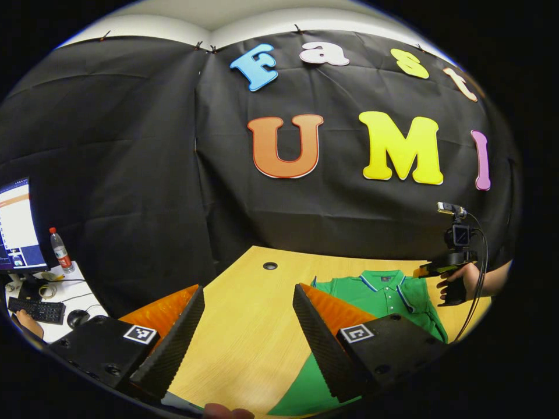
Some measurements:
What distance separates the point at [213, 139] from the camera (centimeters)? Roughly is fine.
68 centimeters
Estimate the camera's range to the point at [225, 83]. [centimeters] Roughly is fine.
65 centimeters
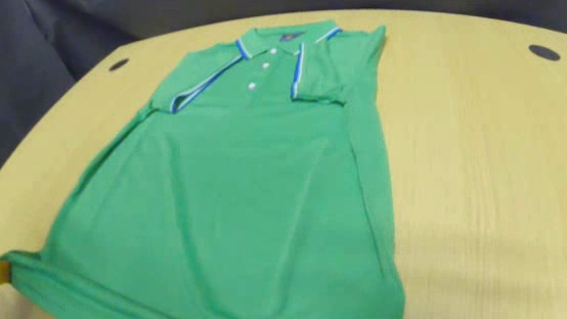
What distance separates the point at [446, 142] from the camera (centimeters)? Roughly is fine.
28 centimeters
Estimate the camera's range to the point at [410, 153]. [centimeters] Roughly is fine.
28 centimeters
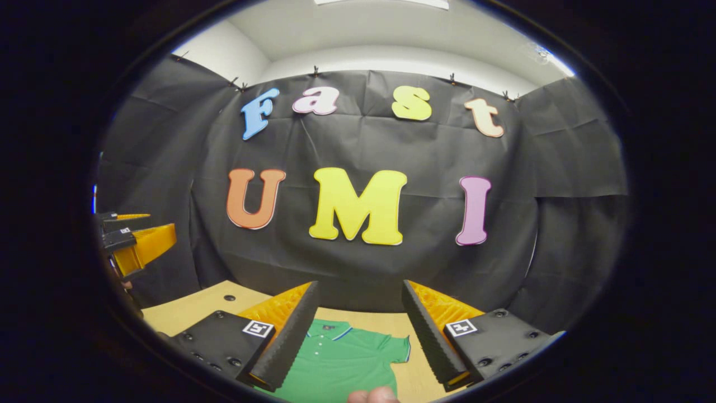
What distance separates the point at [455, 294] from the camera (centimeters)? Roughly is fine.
61 centimeters
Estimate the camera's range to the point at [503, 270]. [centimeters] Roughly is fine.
58 centimeters
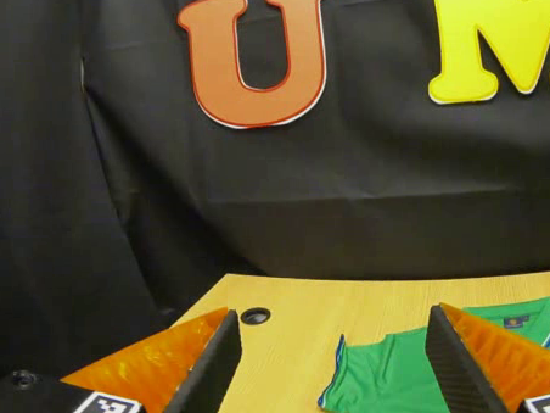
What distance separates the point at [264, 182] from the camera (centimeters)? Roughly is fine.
70 centimeters
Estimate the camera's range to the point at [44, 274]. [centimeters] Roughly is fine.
67 centimeters
